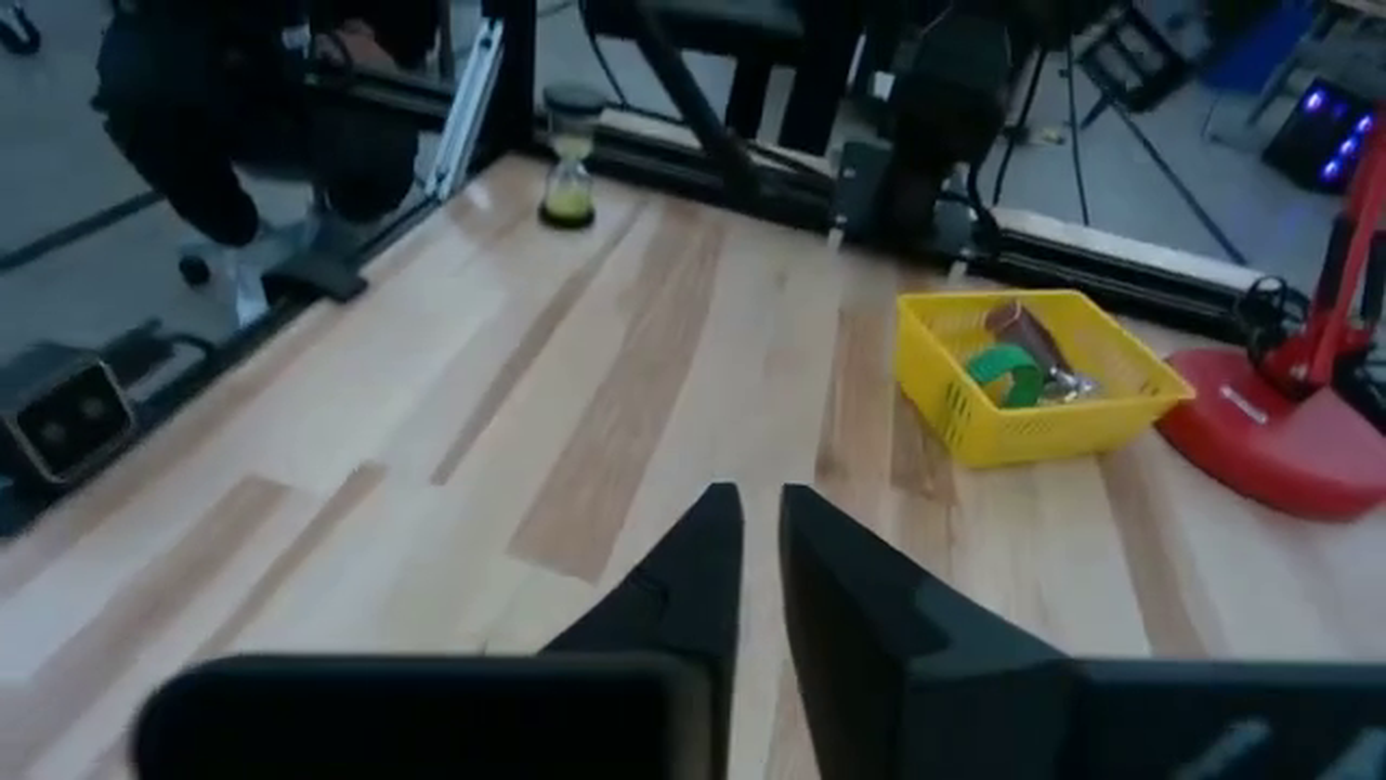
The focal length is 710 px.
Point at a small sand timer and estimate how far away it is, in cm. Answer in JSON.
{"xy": [574, 105], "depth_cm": 50.9}
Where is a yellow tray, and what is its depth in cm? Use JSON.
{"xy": [992, 436], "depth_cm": 38.9}
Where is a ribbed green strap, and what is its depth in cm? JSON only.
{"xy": [1003, 360], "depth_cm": 39.7}
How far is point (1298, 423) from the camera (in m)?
0.46
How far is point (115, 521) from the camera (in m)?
0.30
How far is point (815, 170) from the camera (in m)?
0.68
